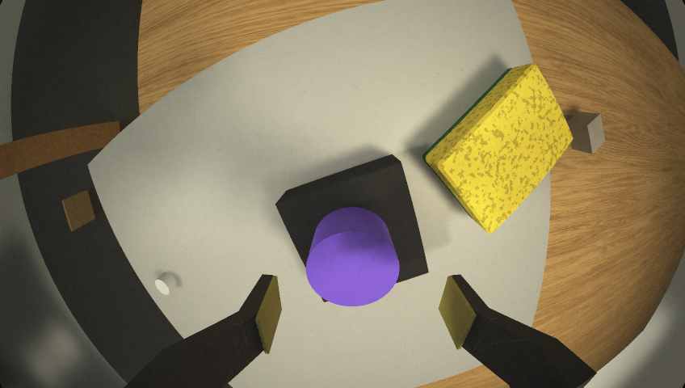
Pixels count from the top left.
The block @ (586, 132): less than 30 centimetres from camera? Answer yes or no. Yes
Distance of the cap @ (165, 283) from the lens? Approximately 19.7 centimetres
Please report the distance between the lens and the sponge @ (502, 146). Approximately 13.0 centimetres
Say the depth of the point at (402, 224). Approximately 15.0 centimetres
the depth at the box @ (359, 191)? Approximately 14.4 centimetres
